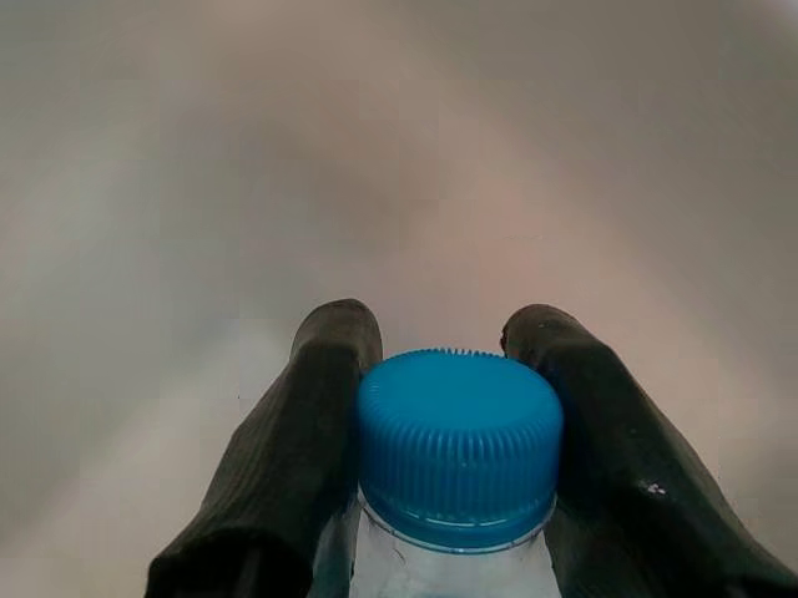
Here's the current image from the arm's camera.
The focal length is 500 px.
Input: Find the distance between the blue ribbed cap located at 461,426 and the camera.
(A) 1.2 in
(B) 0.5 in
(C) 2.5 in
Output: C
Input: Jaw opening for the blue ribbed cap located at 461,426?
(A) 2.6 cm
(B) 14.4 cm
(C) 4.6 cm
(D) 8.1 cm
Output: A
